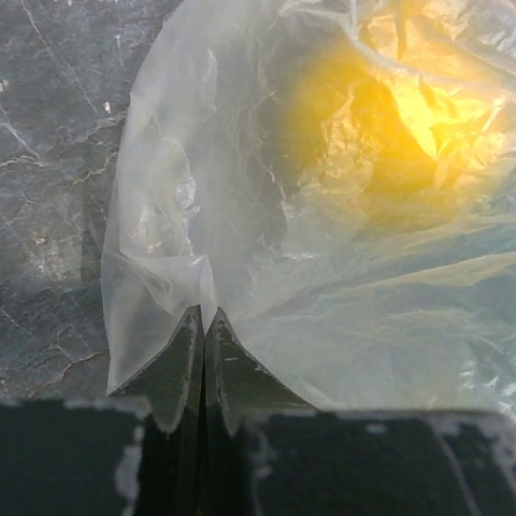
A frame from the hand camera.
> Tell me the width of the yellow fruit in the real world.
5.8 centimeters
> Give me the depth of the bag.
17.0 centimeters
